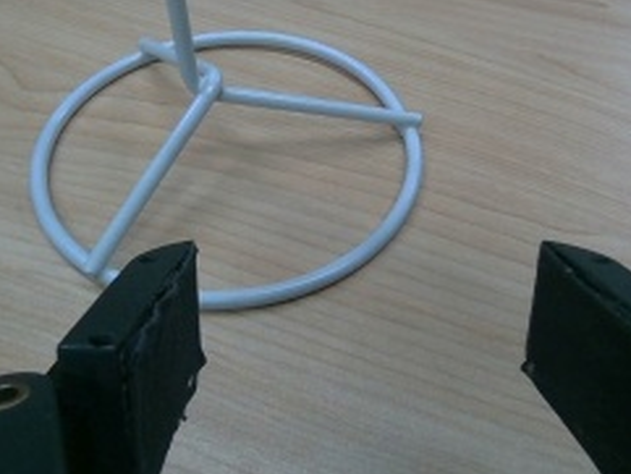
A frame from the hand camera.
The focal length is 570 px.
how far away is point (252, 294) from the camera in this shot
~15.9 centimeters
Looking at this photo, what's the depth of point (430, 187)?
~19.2 centimeters
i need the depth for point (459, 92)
~22.5 centimeters
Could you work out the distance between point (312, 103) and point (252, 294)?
~7.5 centimeters
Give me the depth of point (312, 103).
~19.8 centimeters
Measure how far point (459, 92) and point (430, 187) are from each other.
~5.5 centimeters
